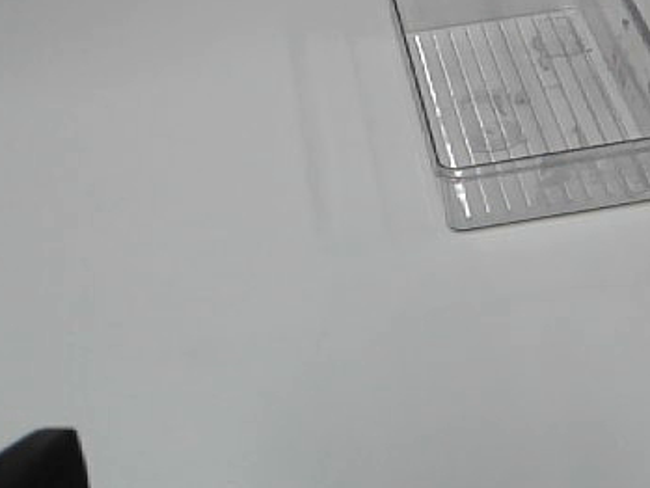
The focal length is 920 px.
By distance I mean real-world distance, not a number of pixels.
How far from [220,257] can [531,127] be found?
0.191m

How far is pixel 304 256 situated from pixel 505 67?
0.606 feet

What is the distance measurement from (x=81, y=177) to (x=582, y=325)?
28.7 cm

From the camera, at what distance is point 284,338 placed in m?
0.441

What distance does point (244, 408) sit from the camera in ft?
1.373

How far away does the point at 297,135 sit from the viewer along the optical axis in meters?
0.534

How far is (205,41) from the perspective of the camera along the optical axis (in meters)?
0.601

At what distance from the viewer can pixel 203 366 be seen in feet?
1.432

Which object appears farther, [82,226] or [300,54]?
[300,54]

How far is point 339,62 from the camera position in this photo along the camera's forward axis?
0.573 meters

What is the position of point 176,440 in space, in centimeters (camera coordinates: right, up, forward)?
(-6.5, -8.6, 41.2)

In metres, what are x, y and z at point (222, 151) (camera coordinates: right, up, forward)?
(-0.058, 0.052, 0.531)

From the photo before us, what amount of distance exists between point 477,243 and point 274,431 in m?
0.142

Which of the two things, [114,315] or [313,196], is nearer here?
[114,315]

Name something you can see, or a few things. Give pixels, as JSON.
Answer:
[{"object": "clear box", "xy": [537, 71]}]

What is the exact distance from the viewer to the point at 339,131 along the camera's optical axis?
0.533m

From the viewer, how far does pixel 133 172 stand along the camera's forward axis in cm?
52.8

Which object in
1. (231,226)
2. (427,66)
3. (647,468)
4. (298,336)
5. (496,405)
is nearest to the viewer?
(647,468)
